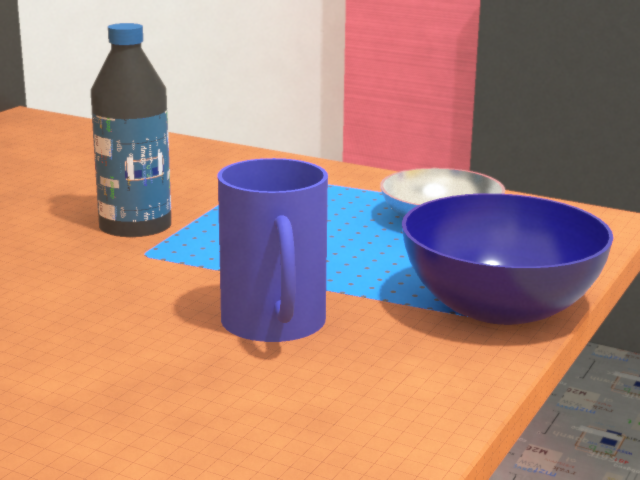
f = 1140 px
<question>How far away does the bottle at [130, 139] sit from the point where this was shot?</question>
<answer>Approximately 977 millimetres.</answer>
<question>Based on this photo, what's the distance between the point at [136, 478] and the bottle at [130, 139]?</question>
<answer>Approximately 396 millimetres.</answer>
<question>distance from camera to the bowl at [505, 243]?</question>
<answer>Approximately 931 millimetres.</answer>
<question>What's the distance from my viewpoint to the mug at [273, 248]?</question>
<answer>Approximately 795 millimetres.</answer>
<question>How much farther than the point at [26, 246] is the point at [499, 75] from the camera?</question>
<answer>Approximately 1454 millimetres.</answer>
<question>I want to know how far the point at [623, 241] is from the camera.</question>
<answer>Approximately 1015 millimetres.</answer>
